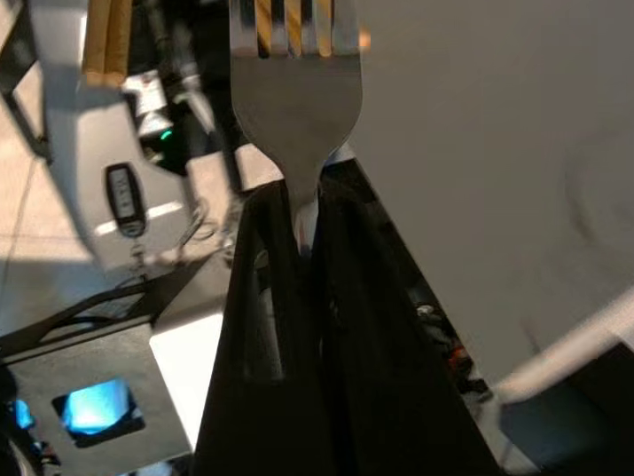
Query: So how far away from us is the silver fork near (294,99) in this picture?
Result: about 11.5 cm
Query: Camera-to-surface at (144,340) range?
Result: about 37.2 cm
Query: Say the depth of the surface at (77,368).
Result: about 36.8 cm
